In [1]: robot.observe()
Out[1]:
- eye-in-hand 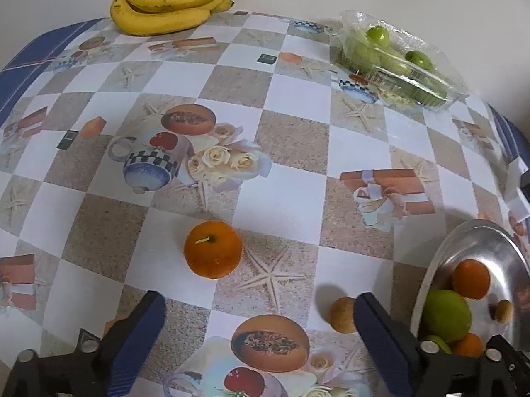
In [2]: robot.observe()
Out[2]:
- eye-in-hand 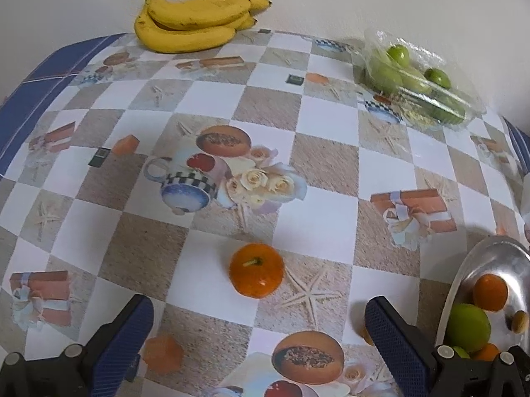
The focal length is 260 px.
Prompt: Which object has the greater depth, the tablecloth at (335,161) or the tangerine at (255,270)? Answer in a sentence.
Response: The tablecloth is the more distant one.

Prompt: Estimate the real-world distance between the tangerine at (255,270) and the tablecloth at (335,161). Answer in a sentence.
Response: The distance is about 13.5 centimeters.

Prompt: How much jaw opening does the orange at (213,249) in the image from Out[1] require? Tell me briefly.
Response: Something like 3.7 centimeters.

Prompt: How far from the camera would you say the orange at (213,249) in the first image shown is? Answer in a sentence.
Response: I'd estimate 14.8 centimeters.

